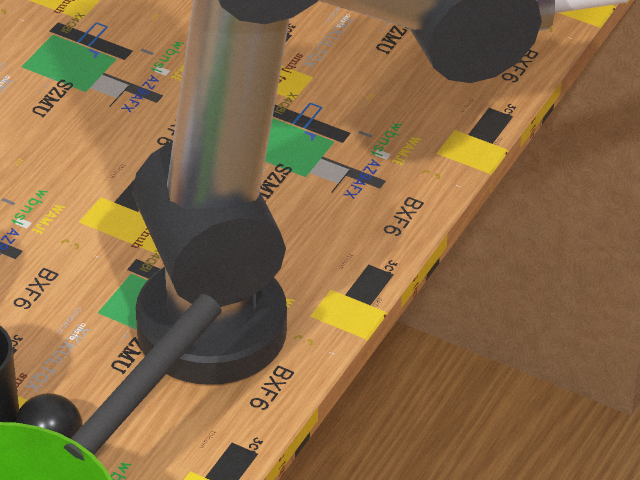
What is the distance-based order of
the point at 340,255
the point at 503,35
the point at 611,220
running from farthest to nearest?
the point at 611,220 → the point at 340,255 → the point at 503,35

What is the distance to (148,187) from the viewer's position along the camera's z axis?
2195mm

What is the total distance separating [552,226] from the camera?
10.277 feet

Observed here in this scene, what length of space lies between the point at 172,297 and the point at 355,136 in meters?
0.321

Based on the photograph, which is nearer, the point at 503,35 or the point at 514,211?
the point at 503,35

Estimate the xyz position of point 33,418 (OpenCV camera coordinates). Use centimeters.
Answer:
(-23.4, 14.5, 215.7)

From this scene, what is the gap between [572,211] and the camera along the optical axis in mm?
3099

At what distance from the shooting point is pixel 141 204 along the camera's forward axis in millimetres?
2208

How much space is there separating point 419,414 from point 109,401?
1236mm

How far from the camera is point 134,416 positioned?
223.0cm

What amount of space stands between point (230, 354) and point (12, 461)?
0.230 m

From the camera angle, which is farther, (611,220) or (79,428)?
(611,220)

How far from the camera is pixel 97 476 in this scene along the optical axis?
6.733 feet

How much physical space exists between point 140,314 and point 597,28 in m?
0.600

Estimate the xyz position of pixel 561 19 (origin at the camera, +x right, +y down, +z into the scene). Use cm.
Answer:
(23.7, -21.7, 260.1)

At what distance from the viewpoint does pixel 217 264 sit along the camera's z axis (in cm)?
216.4

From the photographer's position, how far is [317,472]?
3209 millimetres

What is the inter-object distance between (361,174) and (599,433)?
3.014 feet

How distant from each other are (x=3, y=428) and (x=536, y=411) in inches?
51.80

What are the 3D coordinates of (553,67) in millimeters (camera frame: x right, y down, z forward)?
(225, -166, 2550)

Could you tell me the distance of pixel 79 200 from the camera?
2416mm

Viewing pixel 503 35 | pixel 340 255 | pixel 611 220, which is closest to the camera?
pixel 503 35

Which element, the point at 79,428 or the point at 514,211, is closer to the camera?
the point at 79,428
